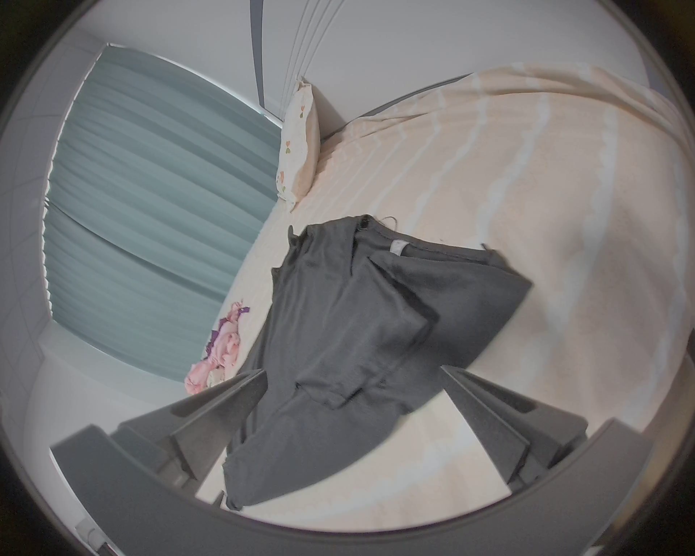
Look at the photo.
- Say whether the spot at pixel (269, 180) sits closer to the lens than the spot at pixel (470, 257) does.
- no
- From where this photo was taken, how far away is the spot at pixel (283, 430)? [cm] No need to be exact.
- about 19 cm
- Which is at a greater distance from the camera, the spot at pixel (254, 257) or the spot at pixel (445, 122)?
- the spot at pixel (254, 257)
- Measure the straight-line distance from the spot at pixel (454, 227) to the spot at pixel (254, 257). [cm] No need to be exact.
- about 93 cm
